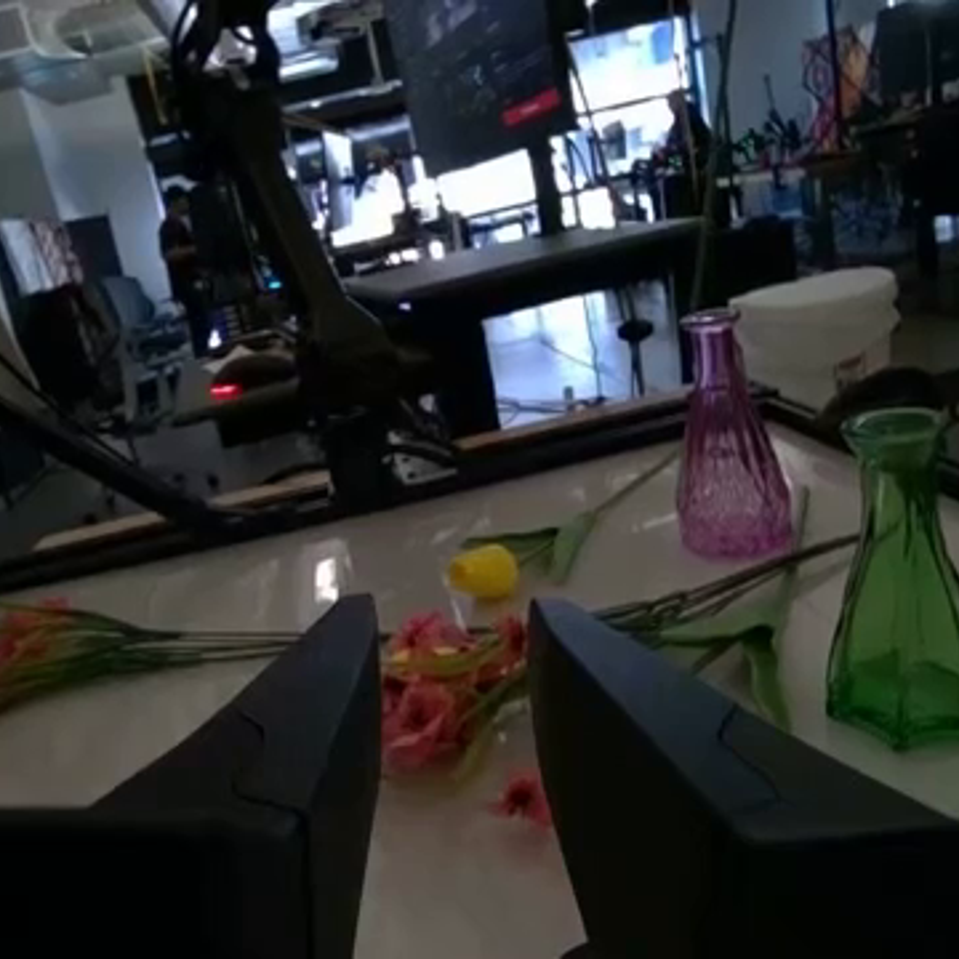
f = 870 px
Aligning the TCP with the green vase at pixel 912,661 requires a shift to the right.
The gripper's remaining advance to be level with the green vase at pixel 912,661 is 8 in.
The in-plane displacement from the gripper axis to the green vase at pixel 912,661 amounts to 8 in right and 5 in down.
